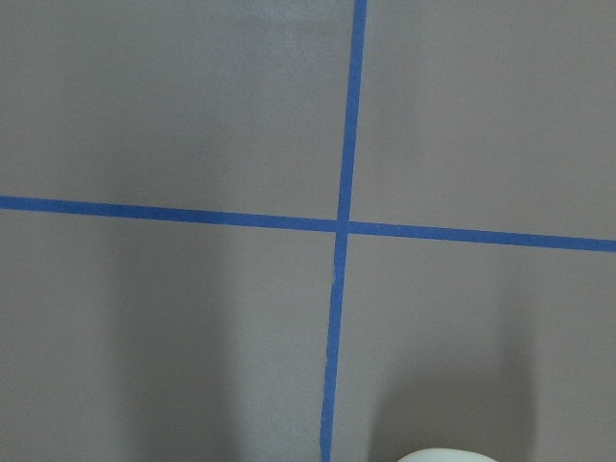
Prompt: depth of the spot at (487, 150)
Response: Approximately 14.4 in

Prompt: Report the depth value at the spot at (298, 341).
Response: Approximately 14.3 in

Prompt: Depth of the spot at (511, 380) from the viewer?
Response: Approximately 14.8 in

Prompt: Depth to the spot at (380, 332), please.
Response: Approximately 14.4 in

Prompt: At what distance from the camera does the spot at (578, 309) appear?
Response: Approximately 14.8 in

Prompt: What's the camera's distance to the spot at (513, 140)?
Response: Approximately 14.4 in

